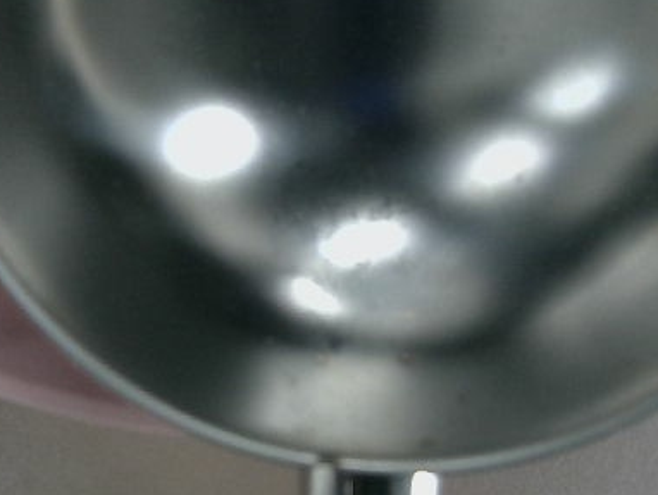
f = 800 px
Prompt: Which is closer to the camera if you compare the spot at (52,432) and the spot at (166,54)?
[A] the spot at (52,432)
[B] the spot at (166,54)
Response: B

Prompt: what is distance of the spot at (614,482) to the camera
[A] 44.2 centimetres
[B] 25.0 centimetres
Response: B

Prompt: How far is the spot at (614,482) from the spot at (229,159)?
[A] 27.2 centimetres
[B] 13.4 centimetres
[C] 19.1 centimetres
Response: C

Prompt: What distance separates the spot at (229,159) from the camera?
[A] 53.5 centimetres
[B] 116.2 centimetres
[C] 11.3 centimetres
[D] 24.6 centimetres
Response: C

